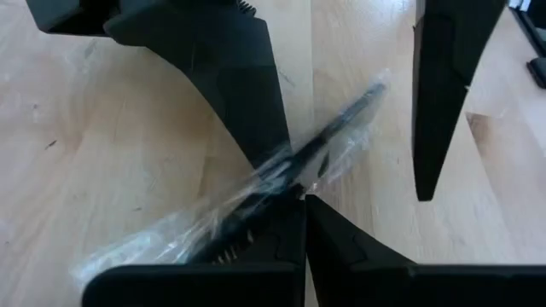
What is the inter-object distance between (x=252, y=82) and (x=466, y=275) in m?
0.082

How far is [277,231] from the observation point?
7.4 centimetres

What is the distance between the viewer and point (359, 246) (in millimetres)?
65

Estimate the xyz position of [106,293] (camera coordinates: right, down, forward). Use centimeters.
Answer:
(-2.3, 1.8, 3.6)

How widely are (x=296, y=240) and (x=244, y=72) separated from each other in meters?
0.059

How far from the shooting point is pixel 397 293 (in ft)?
0.126

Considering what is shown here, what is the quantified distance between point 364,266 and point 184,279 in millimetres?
37

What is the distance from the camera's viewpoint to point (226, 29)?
9.6cm

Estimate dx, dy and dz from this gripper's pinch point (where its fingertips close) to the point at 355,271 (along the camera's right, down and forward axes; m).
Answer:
(0.006, 0.004, -0.055)

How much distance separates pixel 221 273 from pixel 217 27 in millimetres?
84

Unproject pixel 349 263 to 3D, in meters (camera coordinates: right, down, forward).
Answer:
(0.016, 0.023, 0.059)

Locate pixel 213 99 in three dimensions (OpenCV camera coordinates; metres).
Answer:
(-0.021, -0.019, 0.093)

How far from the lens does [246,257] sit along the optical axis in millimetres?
61

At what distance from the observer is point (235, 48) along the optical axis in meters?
0.096

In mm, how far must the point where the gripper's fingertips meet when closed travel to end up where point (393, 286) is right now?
71

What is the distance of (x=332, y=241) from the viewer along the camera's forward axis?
0.227 ft

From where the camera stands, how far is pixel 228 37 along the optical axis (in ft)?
0.313

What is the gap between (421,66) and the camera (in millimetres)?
86
